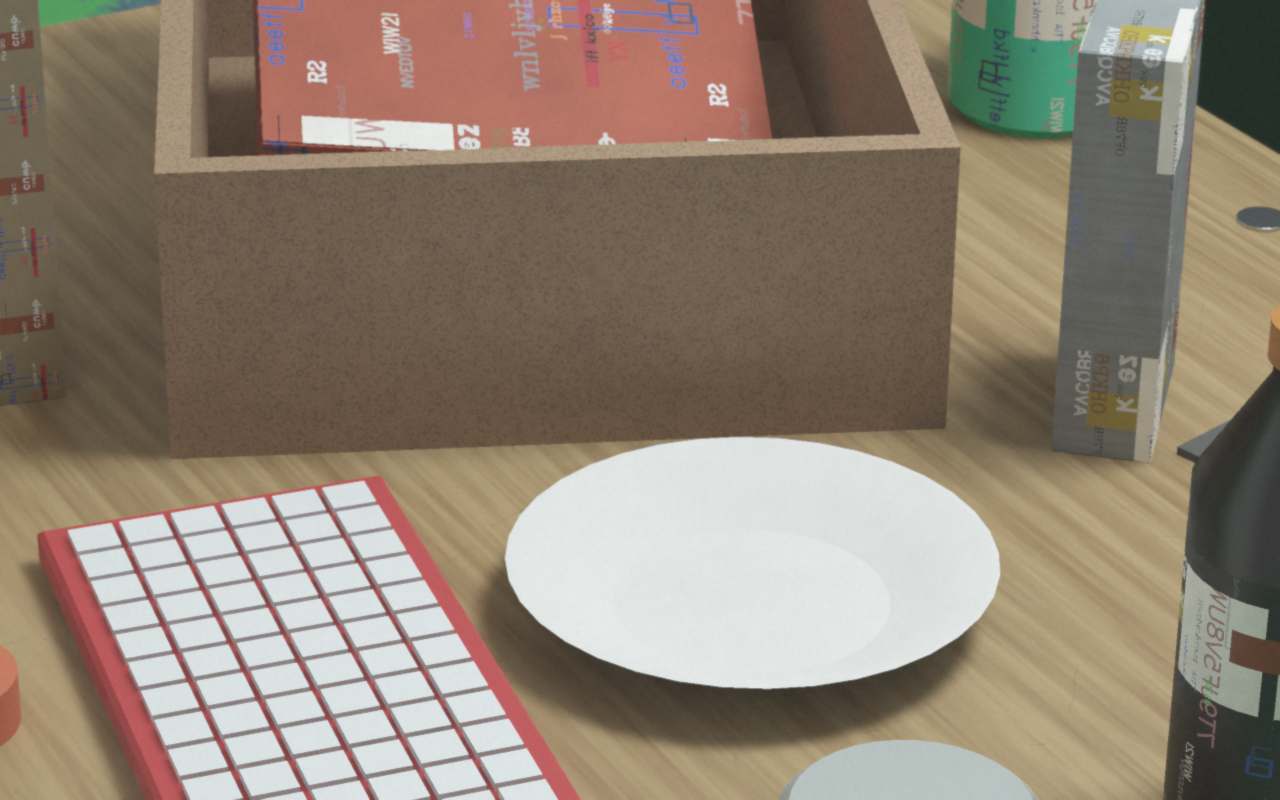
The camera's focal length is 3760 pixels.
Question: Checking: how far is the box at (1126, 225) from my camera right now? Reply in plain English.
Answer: Relative to the camera, the box at (1126, 225) sits at a depth of 4.6 feet.

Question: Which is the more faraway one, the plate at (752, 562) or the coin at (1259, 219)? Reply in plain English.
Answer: Of the pair the plate at (752, 562) and the coin at (1259, 219), the one farther out is the coin.

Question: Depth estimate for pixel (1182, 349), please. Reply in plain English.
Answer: The distance from the camera to pixel (1182, 349) comes out to 5.0 feet.

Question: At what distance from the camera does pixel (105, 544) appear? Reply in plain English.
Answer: Pixel (105, 544) is at a depth of 4.4 feet.

